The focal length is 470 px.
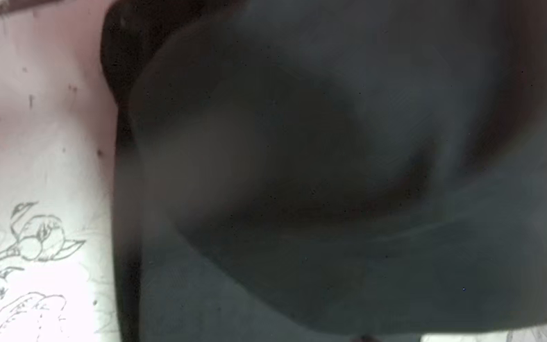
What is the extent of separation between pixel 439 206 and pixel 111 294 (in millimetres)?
104

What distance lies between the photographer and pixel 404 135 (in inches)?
3.77

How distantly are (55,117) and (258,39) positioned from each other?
0.074m

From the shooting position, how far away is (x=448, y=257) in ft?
0.362

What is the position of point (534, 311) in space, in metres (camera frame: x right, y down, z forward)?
(0.055, 0.027, 0.124)

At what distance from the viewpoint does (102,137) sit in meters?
0.140

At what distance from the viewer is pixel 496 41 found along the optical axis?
97mm

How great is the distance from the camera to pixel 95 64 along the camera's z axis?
13.5 centimetres

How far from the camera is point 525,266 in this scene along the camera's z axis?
0.113 m

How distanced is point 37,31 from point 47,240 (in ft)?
0.191

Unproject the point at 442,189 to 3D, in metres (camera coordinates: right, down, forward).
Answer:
(0.030, 0.002, 0.097)

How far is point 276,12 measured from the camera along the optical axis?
87 millimetres

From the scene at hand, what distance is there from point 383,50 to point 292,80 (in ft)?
0.057

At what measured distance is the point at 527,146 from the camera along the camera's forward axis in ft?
0.318

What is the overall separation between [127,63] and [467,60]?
86 millimetres

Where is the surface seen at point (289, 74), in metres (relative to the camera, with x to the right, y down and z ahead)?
(0.002, -0.018, 0.091)

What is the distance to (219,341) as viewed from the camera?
0.167 metres
